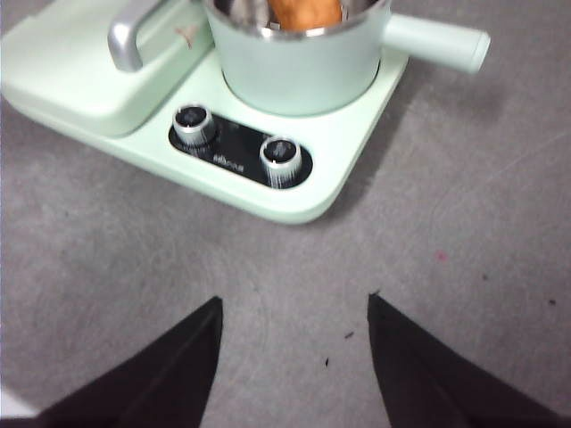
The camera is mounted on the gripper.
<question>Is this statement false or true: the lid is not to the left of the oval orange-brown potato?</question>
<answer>false</answer>
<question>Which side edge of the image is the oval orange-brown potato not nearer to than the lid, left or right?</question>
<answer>left</answer>
